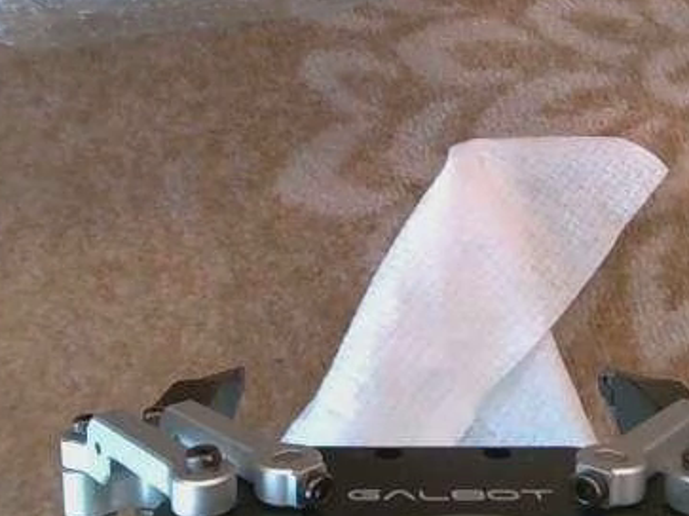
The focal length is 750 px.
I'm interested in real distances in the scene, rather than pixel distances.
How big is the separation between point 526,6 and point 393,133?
87mm

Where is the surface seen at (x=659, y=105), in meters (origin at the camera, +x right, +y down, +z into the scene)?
(0.136, -0.066, 0.309)

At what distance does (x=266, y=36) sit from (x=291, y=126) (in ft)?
0.150

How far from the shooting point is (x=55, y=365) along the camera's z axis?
294mm

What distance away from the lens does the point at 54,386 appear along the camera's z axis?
29.2 centimetres

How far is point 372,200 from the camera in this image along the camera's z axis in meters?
0.307

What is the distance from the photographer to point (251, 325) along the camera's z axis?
0.297m

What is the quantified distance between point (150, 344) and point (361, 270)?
87 millimetres

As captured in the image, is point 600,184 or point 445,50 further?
point 445,50

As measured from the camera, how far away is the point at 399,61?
323mm

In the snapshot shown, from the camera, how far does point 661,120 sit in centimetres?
30.7

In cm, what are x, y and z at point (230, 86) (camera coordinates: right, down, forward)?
(-4.9, -7.5, 32.3)

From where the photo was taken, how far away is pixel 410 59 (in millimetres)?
323

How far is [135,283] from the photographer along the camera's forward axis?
302mm

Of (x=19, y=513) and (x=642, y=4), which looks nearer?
(x=19, y=513)

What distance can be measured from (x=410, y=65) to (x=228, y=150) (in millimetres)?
88

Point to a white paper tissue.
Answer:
(483, 294)
